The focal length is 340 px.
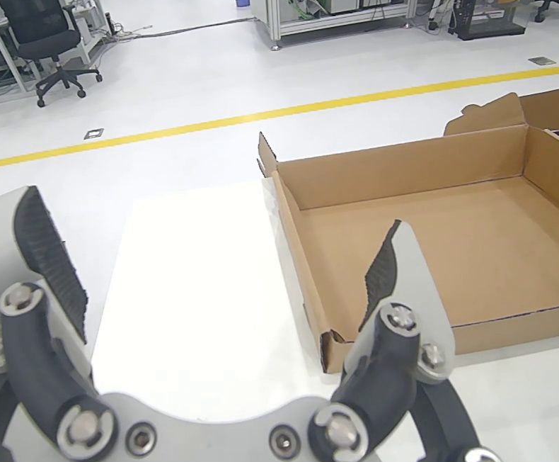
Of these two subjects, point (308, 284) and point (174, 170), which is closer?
point (308, 284)

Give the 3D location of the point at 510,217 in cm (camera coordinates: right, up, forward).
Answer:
(25.7, 1.6, 42.4)

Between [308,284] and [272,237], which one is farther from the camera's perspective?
[272,237]

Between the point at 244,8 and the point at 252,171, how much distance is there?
10.457ft

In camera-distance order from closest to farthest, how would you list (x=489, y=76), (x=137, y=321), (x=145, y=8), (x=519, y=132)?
(x=137, y=321) < (x=519, y=132) < (x=489, y=76) < (x=145, y=8)

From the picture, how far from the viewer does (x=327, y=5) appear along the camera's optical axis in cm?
285.5

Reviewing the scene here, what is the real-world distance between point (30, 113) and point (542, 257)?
3273 millimetres

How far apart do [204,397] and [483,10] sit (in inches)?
134.97

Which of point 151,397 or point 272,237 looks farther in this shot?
point 272,237

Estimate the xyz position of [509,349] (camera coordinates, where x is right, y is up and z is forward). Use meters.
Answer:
(0.185, -0.096, 0.311)

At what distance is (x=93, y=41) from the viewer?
3.205 meters

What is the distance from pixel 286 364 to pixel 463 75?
2.616 metres

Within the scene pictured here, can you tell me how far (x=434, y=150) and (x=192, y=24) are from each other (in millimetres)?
4135

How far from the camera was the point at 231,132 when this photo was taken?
1.999 m

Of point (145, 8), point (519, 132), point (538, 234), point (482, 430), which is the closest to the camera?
point (482, 430)

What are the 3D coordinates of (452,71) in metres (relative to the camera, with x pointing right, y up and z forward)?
(1.151, 1.065, 2.384)

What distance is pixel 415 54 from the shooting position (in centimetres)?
261.6

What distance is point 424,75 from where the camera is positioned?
237.7 centimetres

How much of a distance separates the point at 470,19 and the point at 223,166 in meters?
2.329

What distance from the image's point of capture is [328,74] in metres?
2.478

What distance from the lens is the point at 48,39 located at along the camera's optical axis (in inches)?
93.69

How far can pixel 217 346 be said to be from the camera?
0.321 meters

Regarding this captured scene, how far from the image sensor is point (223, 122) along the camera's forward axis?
2104mm
